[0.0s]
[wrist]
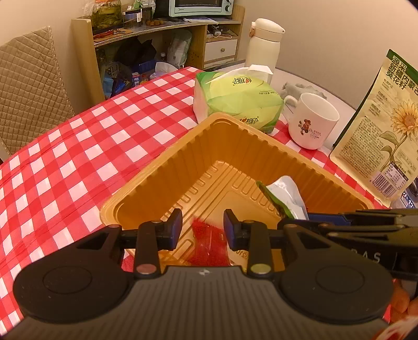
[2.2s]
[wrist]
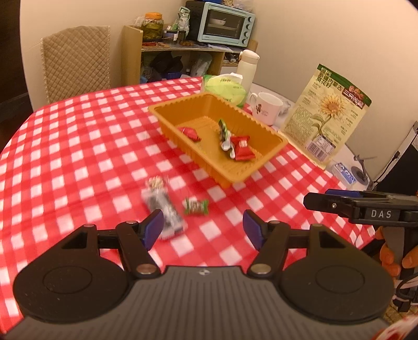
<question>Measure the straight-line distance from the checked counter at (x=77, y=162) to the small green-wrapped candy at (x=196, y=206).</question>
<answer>26.7 cm</answer>
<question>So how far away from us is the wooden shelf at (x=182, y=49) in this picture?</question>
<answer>100.6 cm</answer>
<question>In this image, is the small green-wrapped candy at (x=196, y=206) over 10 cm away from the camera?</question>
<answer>yes</answer>
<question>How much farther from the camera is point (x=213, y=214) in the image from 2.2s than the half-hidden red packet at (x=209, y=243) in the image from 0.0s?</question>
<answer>11.7 cm</answer>
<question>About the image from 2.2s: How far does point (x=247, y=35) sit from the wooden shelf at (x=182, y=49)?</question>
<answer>58.8 cm</answer>
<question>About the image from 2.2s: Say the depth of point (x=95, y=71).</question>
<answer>92.3 cm</answer>
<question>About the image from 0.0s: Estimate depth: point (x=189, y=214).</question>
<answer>24.5 cm</answer>
